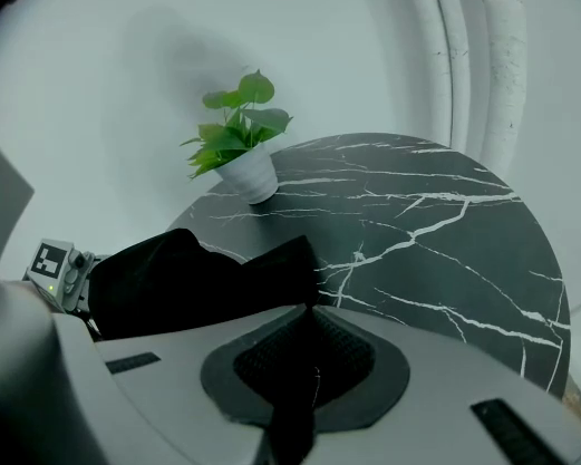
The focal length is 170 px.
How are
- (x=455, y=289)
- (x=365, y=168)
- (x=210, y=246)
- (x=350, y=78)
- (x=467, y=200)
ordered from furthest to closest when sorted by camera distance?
(x=350, y=78) > (x=210, y=246) > (x=365, y=168) > (x=467, y=200) > (x=455, y=289)

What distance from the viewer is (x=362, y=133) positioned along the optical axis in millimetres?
378

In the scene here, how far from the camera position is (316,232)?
20.9 cm

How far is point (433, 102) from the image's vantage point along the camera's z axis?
28.5 cm

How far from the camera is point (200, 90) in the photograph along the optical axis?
0.390 metres

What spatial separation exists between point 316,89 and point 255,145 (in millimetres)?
418

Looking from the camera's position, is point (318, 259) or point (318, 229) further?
point (318, 229)

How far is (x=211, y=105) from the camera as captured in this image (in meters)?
0.249

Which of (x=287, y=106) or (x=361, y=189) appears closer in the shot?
(x=361, y=189)

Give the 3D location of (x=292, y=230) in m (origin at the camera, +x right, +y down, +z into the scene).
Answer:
(0.003, -0.003, 0.231)

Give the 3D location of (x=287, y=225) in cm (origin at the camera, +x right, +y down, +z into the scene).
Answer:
(-0.5, -1.0, 24.4)

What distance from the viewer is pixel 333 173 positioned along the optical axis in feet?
0.950

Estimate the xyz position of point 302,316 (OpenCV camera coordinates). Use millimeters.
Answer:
(7, 53, 102)

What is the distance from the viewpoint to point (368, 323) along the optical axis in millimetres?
79

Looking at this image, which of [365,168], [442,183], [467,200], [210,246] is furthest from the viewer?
[210,246]

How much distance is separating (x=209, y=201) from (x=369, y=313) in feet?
1.647

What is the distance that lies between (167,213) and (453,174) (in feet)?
2.597

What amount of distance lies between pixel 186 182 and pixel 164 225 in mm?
195

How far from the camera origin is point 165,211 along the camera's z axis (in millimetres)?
558

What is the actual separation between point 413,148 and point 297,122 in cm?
40.8

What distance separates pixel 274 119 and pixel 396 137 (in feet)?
0.936

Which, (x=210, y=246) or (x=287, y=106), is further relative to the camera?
(x=287, y=106)

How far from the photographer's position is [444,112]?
0.276m
